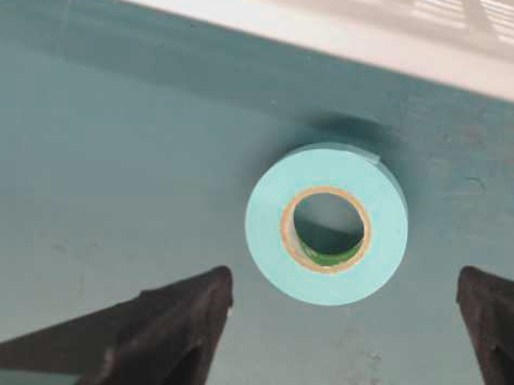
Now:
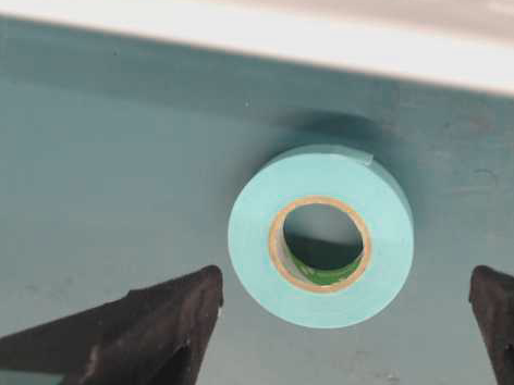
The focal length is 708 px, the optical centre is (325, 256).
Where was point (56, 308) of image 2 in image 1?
[78, 268]
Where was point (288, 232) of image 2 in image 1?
[298, 217]
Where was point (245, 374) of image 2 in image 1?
[244, 343]
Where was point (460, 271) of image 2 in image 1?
[446, 266]
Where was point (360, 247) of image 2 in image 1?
[361, 235]
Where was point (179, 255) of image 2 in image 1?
[197, 229]
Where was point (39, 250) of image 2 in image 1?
[70, 214]
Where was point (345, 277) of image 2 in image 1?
[345, 261]
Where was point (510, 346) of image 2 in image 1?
on the gripper
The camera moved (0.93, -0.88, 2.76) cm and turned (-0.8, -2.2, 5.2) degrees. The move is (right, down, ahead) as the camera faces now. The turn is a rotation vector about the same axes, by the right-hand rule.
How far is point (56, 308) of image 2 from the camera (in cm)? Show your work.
Same point in image 1: (78, 268)
Lens distortion: small
Without the rotation = (78, 268) rotated by (0.8, 2.2, -5.2) degrees = (110, 279)
Shift in x = 110 - 56 = 54 px
Pixels from centre = 110 - 325 = -215 px
Depth = (focal length * move right - pixels from centre * move ahead) / shift = (708 * 0.93 - (-215) * 2.76) / 54 = (658.44 - (-593.4)) / 54 = 1251.84 / 54 = 23.2 cm
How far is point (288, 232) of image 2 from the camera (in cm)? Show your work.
Same point in image 1: (298, 217)
Lens distortion: small
Without the rotation = (298, 217) rotated by (0.8, 2.2, -5.2) degrees = (321, 209)
Shift in x = 321 - 288 = 33 px
Pixels from centre = 321 - 325 = -4 px
Depth = (focal length * move right - pixels from centre * move ahead) / shift = (708 * 0.93 - (-4) * 2.76) / 33 = (658.44 - (-11.04)) / 33 = 669.48 / 33 = 20.3 cm
